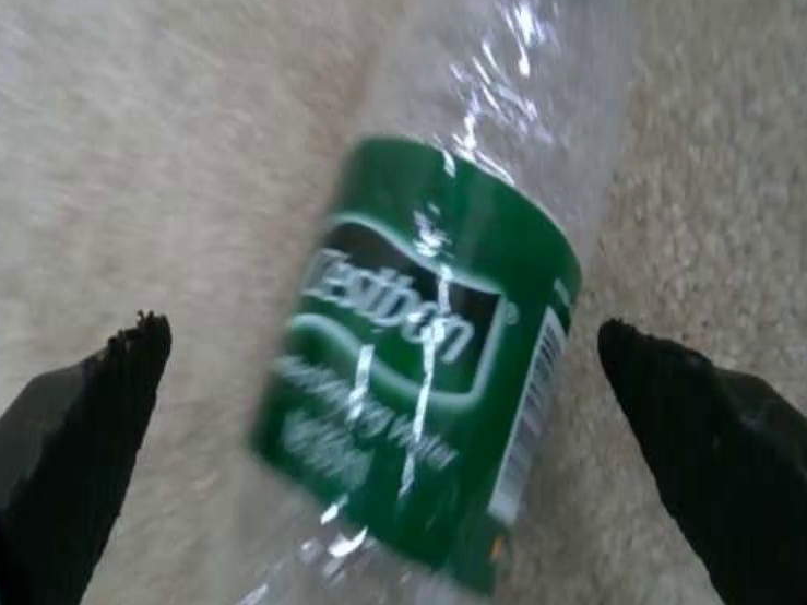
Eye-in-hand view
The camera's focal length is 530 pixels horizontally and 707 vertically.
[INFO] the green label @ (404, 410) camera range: 0.11 m
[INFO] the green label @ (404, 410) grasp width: 0.06 m
